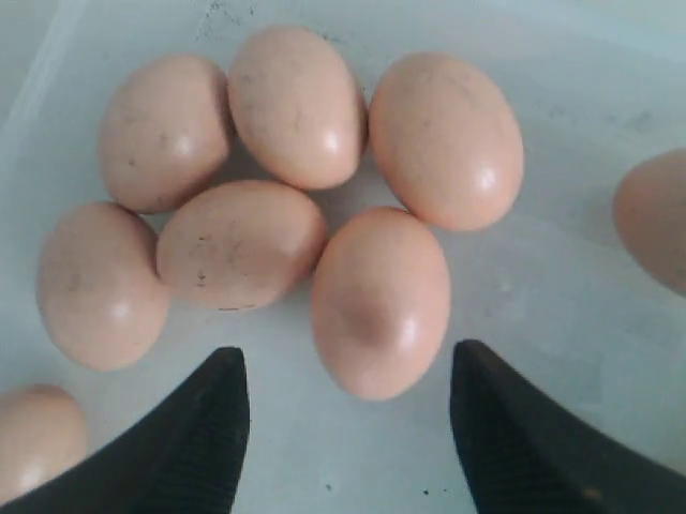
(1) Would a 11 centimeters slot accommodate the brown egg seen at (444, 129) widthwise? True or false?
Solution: true
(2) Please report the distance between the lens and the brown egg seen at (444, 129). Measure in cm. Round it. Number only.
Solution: 15
